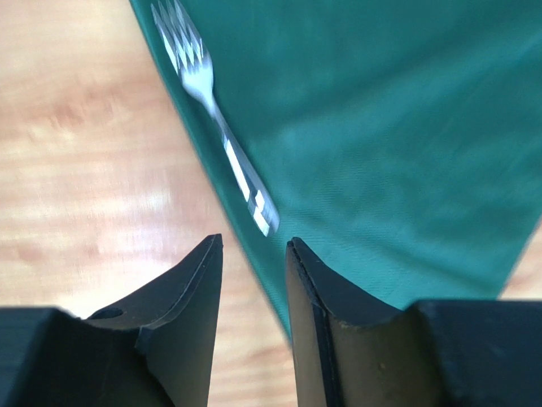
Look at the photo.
Work out how far the napkin seen at <406, 127> is from the camera's viewpoint. -> 26.5 cm
Find the depth of pixel <71, 95>. -> 25.8 cm
Which is closer to the camera if you compare pixel <332, 321> and pixel <477, 199>? -> pixel <332, 321>
In the actual world, the napkin seen at <406, 127> is how far from pixel <42, 301>? -> 31.0 cm
How far does the camera sit from pixel <370, 137>? -> 26.5 cm
